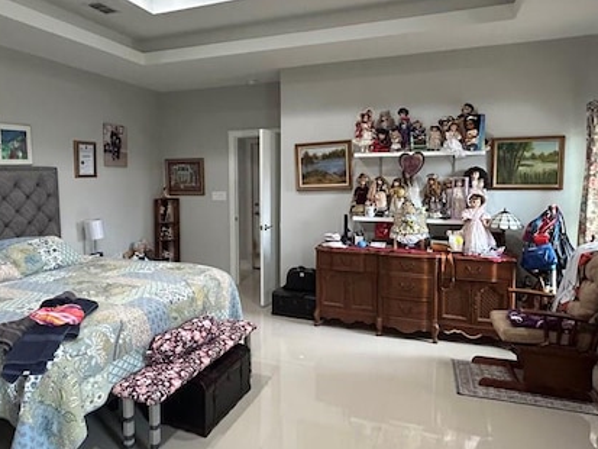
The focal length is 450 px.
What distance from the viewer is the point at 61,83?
4.44 m

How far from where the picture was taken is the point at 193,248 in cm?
615

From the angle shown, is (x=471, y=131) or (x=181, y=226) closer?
(x=471, y=131)

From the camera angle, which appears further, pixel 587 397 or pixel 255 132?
pixel 255 132

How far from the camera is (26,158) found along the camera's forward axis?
4.07m

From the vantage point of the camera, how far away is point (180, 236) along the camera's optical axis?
617 cm

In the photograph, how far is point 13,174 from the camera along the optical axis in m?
3.89

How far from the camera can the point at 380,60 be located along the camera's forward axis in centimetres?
461

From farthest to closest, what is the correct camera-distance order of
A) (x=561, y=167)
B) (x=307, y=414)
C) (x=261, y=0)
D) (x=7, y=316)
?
(x=561, y=167) > (x=261, y=0) > (x=307, y=414) > (x=7, y=316)

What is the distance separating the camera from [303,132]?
4.96 meters

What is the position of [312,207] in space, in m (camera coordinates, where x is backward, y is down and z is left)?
(-5.06, -0.19, -0.13)

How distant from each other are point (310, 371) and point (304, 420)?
71cm

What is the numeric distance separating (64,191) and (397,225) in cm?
343

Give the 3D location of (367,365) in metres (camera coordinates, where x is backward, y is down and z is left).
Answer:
(-3.71, 1.13, -0.53)

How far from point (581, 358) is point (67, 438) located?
3166 mm

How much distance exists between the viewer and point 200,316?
3198 millimetres

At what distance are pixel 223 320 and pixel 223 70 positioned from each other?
291 centimetres

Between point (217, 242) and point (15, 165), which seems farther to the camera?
point (217, 242)

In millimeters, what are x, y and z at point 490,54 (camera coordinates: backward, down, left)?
(-4306, -1603, -1774)

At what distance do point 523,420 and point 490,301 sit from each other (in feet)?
4.16

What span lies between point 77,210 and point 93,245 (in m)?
0.45

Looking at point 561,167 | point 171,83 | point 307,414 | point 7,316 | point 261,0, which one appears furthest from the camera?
point 171,83

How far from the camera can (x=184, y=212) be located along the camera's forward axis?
614cm
